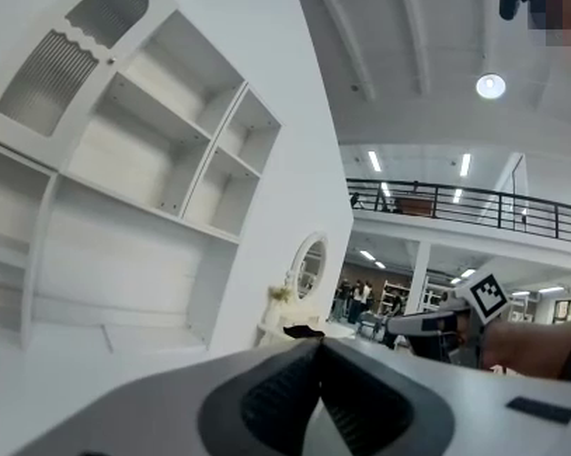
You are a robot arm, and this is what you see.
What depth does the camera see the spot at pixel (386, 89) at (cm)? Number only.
417.0
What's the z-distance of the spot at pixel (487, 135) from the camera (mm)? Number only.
3599
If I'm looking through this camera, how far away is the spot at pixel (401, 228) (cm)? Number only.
378.3
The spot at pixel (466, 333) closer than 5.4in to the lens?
no
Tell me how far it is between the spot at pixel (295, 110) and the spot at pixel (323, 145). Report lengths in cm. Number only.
47.9
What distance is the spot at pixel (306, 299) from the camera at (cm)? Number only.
185.8
